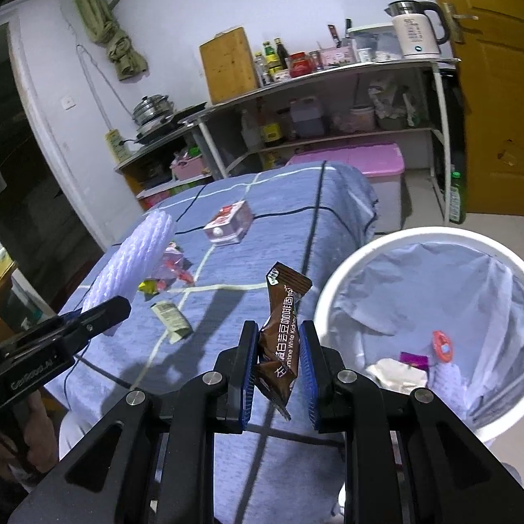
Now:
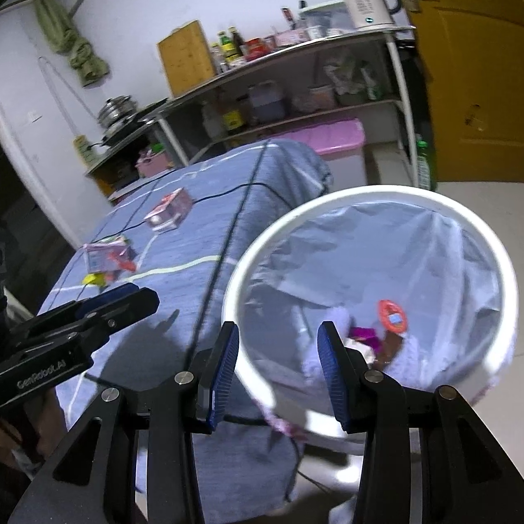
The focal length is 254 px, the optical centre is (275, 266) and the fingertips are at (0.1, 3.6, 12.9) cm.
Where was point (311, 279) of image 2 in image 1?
[375, 308]
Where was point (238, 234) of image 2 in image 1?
[314, 260]
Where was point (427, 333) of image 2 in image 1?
[468, 362]
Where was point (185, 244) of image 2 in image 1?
[255, 262]
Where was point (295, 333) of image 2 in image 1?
[354, 357]
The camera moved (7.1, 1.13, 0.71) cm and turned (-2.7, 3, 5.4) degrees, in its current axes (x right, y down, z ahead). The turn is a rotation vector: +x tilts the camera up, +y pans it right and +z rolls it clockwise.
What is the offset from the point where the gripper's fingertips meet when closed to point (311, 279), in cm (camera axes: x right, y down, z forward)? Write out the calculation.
Match in image 1: (375, 308)
Lens distortion: too large to triangulate
Depth by eye ≈ 29.8 cm
Right of the camera = (x − centre x) × depth ÷ focal length = (311 − 275) × 29.8 ÷ 254 = 4.2 cm
Down from the camera = (y − centre y) × depth ÷ focal length = (279 − 266) × 29.8 ÷ 254 = 1.5 cm
From the fingertips = (right, down, depth) − fingertips = (4.2, 1.5, 29.8) − (0.1, 3.6, 12.9) = (4.1, -2.1, 16.9) cm
Between the fingers? no
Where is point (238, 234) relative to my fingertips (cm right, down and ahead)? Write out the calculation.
Match in image 1: (314, 260)
Lens distortion: small
With the camera's turn undone = (314, 260) rotated by (2.7, -3, -5.4) degrees = (299, 245)
Disparity in x = 299 − 238 = 61 px
Pixels from centre = 299 − 275 = 24 px
Depth = (focal length × move right − pixels from centre × move ahead) ÷ disparity = (254 × 7.1 − 24 × 0.71) ÷ 61 = (1803.4 − 17.04) ÷ 61 = 1786.36 ÷ 61 = 29.3 cm
Right of the camera = (x − centre x) × depth ÷ focal length = (238 − 275) × 29.3 ÷ 254 = -4.3 cm
Down from the camera = (y − centre y) × depth ÷ focal length = (234 − 266) × 29.3 ÷ 254 = -3.7 cm
From the fingertips = (right, down, depth) − fingertips = (-4.3, -3.7, 29.3) − (0.1, 3.6, 12.9) = (-4.4, -7.3, 16.4) cm
Between the fingers? no
